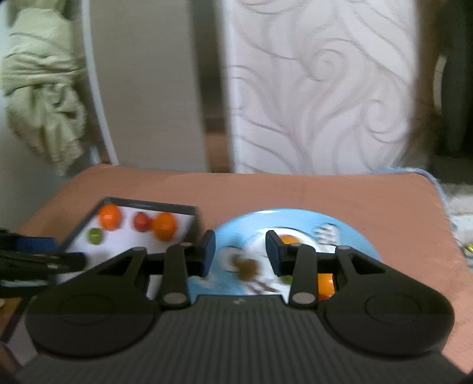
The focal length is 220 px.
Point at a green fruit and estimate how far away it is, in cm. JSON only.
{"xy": [95, 236], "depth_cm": 26.6}
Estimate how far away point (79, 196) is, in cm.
39.4
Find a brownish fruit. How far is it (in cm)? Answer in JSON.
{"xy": [248, 267], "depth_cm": 21.8}
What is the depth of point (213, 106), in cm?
41.0
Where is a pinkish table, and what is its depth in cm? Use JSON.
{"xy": [384, 213], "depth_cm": 29.7}
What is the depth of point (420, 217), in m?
0.276
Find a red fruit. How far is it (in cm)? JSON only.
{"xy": [141, 222], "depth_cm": 28.3}
